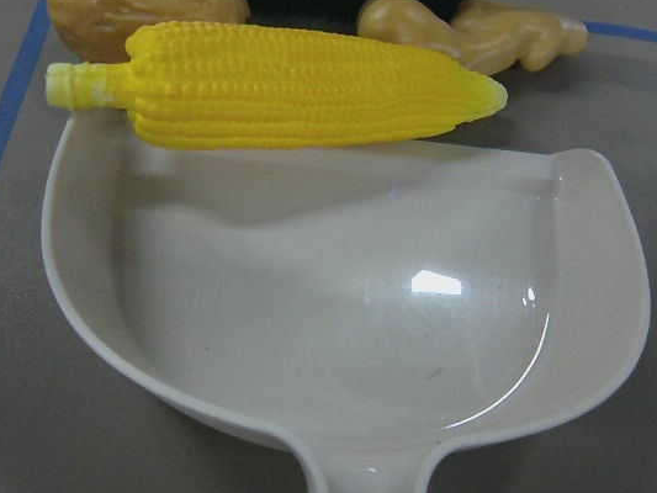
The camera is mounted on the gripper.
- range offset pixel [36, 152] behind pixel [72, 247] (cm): 4.8
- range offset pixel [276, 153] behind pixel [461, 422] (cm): 4.2
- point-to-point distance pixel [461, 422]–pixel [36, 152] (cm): 21.6
